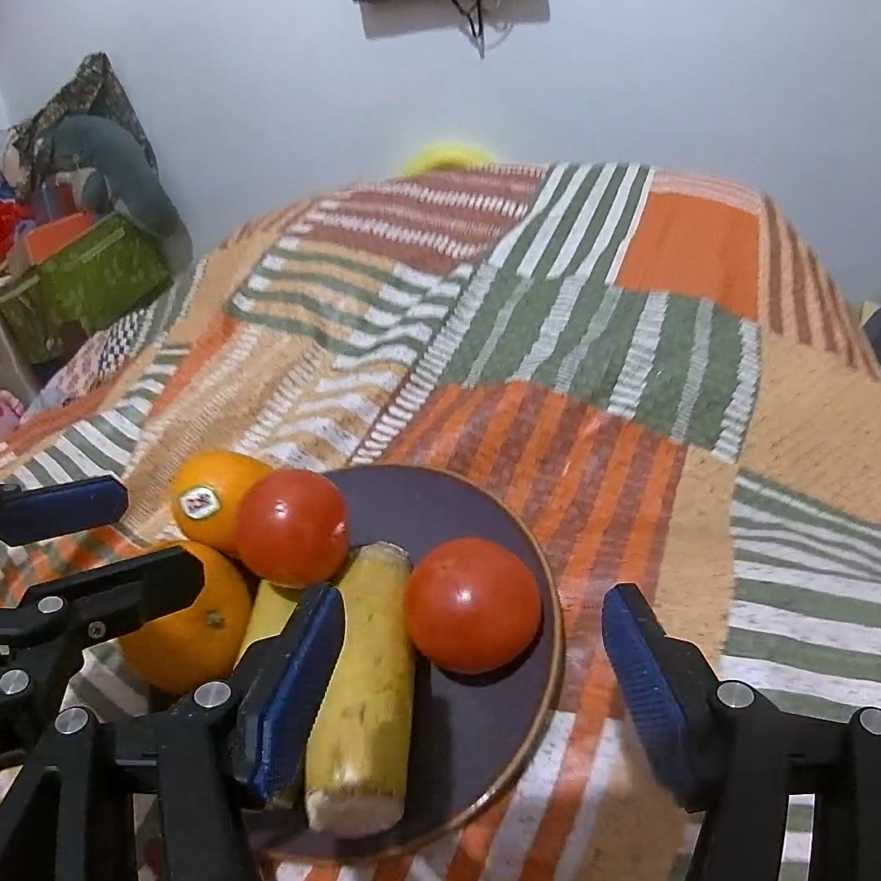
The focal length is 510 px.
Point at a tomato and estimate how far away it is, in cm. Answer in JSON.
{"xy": [473, 599], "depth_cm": 16.9}
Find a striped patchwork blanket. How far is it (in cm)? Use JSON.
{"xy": [624, 348], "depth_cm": 29.7}
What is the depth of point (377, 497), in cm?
25.1
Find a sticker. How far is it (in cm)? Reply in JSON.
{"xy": [197, 501], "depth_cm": 20.0}
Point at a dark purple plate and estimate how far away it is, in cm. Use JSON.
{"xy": [477, 730], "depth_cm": 16.6}
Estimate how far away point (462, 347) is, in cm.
34.4
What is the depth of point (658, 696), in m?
0.081
